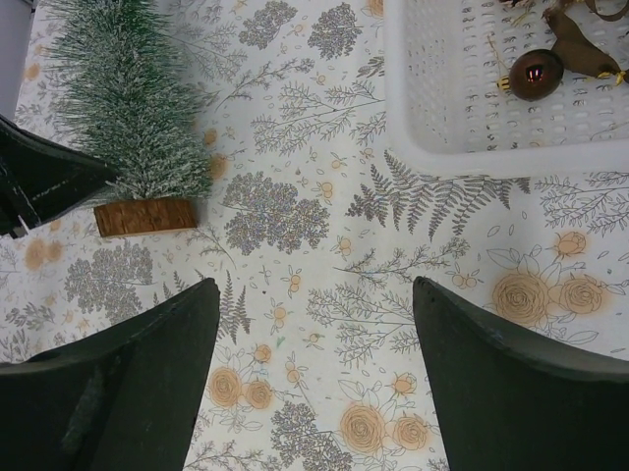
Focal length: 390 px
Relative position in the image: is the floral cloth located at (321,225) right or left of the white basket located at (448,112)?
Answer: left
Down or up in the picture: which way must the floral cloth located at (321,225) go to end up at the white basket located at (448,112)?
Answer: up
